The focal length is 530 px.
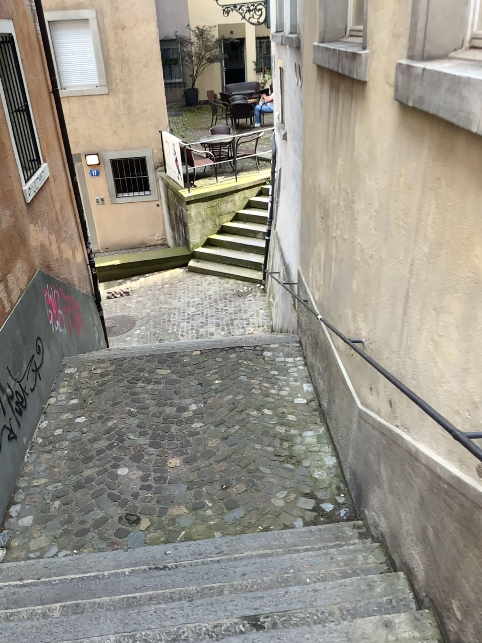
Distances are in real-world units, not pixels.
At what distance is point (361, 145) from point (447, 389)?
1.44 m

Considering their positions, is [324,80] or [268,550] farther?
[324,80]

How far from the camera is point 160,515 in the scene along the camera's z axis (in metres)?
3.50

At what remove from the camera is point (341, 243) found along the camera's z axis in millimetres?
3408

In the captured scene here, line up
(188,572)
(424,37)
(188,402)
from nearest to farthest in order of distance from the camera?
1. (424,37)
2. (188,572)
3. (188,402)

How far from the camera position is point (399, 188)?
7.47ft

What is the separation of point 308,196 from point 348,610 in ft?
9.67

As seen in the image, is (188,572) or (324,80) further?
(324,80)

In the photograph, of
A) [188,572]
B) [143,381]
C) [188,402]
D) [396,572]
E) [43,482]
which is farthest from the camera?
[143,381]

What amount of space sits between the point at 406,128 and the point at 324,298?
2.00 m

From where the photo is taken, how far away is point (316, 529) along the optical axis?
3172mm

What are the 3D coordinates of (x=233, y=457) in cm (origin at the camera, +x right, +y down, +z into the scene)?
(-5, 107, 401)

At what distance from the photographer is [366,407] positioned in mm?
3051

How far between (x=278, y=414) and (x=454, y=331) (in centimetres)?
274

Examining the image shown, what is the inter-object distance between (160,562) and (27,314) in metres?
2.43

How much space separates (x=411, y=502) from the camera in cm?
234

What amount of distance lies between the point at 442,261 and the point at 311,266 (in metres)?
2.47

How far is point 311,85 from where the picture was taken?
3.92 meters

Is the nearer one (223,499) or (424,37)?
(424,37)

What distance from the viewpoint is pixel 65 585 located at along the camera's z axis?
278 cm

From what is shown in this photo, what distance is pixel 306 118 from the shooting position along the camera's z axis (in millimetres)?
4086

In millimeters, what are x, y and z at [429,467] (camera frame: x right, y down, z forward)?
(749, 604, 2107)

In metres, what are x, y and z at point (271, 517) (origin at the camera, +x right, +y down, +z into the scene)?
(0.20, 1.31, 3.43)
